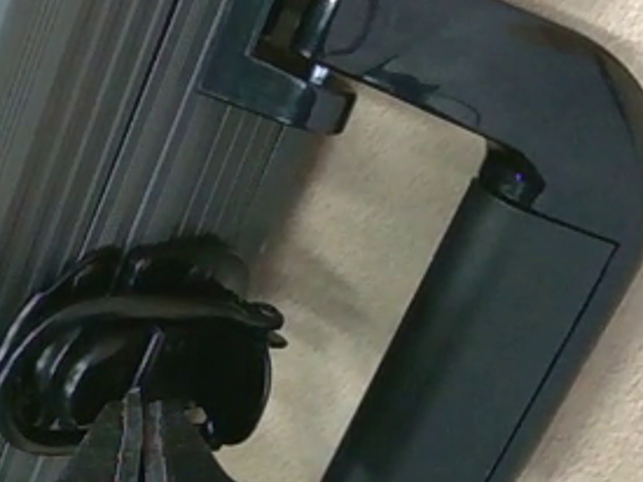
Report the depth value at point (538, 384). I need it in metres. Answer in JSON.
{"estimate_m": 0.161}
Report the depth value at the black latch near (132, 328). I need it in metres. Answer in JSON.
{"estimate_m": 0.147}
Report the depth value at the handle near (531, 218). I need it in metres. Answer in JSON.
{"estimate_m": 0.152}
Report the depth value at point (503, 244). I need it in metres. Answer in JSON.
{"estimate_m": 0.154}
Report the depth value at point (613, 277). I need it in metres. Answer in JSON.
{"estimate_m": 0.155}
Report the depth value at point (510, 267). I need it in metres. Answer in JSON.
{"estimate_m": 0.155}
